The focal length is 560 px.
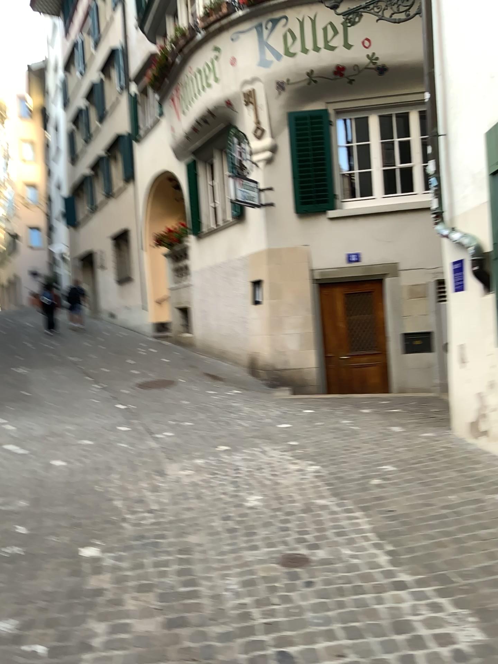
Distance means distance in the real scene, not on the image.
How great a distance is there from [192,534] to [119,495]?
0.91 m

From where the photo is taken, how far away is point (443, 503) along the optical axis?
344 cm

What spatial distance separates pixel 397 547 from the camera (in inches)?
114

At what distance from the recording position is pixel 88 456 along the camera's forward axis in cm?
480

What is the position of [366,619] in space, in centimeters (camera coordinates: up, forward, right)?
(-122, 230, 49)

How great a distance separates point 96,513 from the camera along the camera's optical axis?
144 inches

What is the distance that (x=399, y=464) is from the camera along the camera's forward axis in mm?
4332

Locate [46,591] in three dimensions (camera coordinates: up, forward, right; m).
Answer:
(-1.28, 2.67, -0.97)

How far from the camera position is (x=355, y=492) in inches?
149

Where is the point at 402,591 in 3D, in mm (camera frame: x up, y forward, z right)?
(-1186, 2471, 686)

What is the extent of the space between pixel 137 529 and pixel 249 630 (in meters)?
1.26

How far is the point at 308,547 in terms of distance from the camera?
2.99m

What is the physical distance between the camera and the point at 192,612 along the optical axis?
8.10 ft

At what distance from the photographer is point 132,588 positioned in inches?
106
